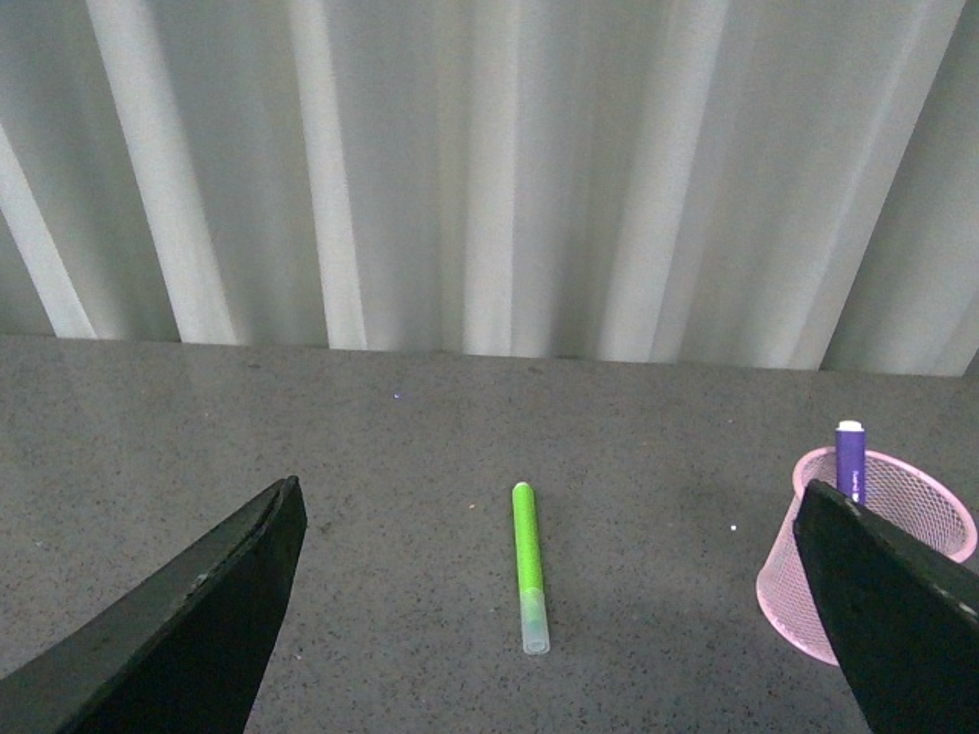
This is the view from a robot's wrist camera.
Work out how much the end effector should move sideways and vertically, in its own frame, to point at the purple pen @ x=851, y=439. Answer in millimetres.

205 mm to the right, then 142 mm down

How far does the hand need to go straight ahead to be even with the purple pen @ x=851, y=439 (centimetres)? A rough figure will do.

21 cm

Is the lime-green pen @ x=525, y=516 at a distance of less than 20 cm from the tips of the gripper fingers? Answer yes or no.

no

